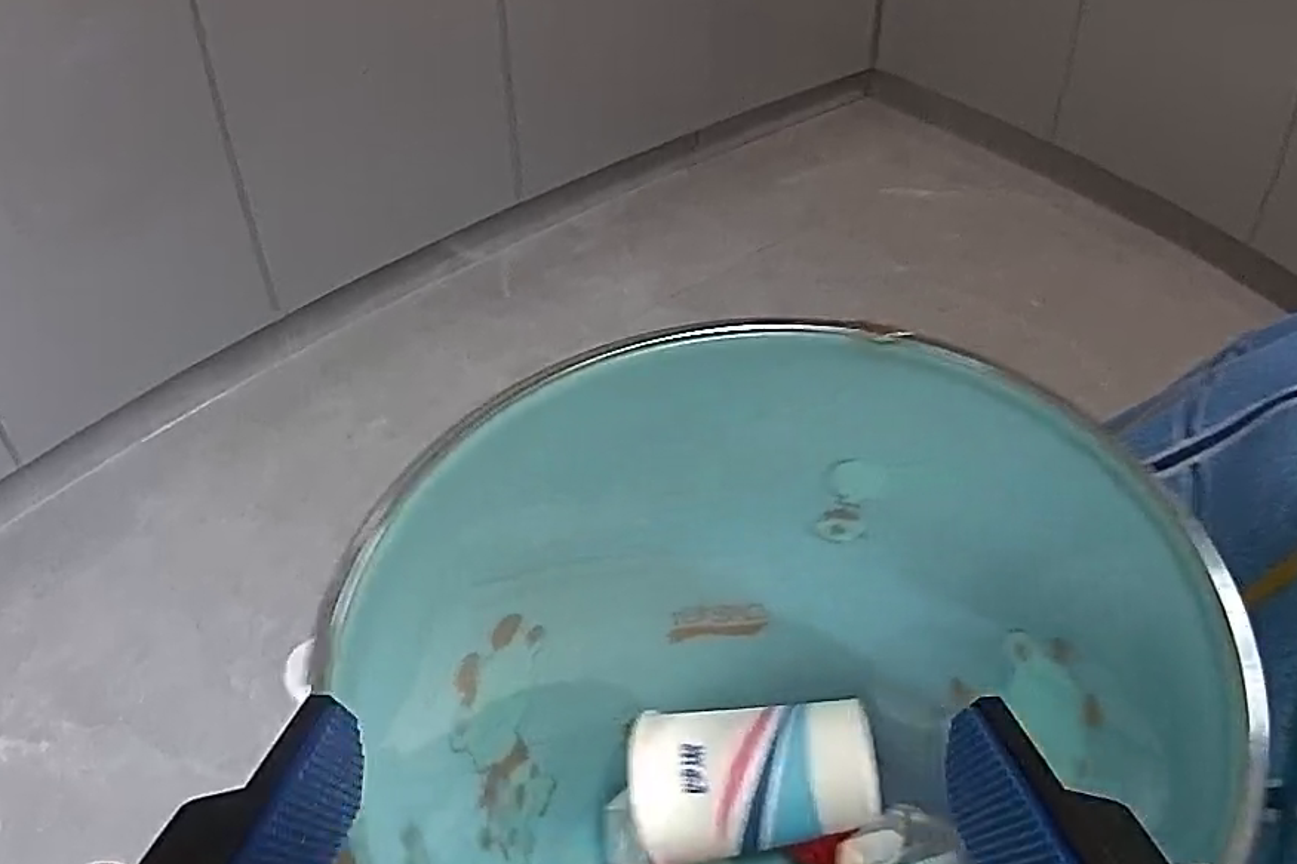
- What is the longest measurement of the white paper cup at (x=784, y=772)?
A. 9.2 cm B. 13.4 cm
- A
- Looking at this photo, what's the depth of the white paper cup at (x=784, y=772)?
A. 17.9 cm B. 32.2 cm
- B
